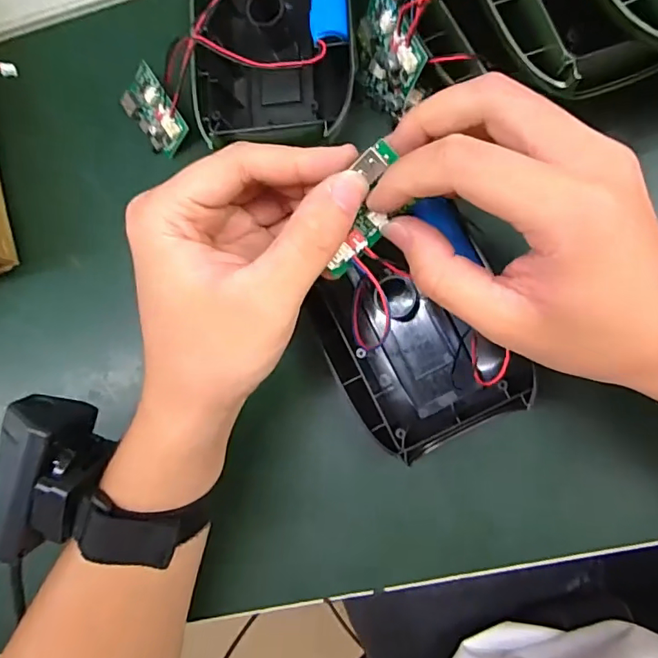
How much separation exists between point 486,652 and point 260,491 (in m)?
0.210

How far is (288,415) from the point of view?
30.5cm

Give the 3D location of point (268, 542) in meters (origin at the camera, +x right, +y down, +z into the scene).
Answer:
(-0.032, 0.123, 0.301)

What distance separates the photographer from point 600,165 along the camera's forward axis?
15.0 cm

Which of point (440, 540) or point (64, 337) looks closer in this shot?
point (440, 540)

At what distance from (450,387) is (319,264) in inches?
4.89

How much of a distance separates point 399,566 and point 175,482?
0.499 ft

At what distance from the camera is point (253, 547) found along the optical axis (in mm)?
300

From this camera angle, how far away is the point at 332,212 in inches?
7.15

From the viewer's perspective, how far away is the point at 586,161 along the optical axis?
0.497 ft

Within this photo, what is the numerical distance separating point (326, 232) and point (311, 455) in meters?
0.169

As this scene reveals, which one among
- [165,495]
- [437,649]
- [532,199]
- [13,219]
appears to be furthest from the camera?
[437,649]

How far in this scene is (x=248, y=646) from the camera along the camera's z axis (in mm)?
714

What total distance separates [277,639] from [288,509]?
53.1 cm

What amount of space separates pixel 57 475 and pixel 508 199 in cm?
21.9

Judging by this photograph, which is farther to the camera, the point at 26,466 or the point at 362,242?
the point at 26,466

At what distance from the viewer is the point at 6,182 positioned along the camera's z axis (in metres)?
0.350

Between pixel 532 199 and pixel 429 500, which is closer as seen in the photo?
pixel 532 199

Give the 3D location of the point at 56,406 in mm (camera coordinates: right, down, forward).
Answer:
(-126, 35, 249)

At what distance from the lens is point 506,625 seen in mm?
369

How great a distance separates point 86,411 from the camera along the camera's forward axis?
0.844ft

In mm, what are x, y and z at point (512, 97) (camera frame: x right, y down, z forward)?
(63, -80, 157)

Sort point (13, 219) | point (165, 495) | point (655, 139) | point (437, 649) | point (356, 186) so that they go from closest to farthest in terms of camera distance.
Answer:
1. point (356, 186)
2. point (165, 495)
3. point (655, 139)
4. point (13, 219)
5. point (437, 649)
